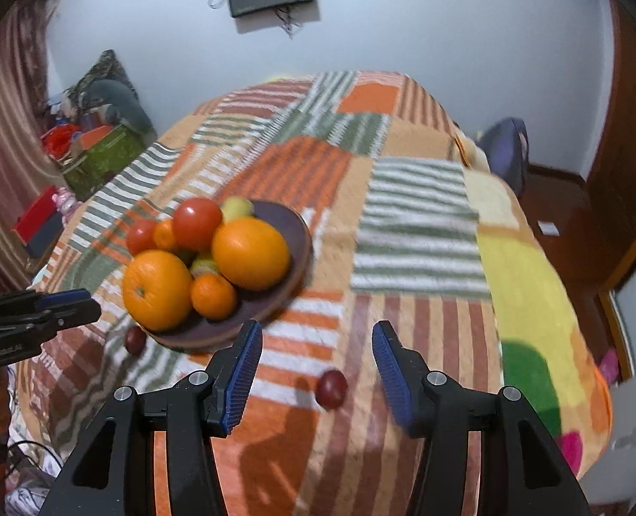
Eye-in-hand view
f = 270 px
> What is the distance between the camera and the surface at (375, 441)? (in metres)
About 0.137 m.
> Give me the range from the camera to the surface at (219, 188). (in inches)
It's about 14.3 in away.
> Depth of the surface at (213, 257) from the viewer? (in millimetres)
Somewhere near 204 mm.
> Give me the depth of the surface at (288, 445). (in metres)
0.135 m or so.
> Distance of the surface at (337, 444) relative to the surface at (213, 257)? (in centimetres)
It comes to 16.6 cm.
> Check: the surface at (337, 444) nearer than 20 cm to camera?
Yes.
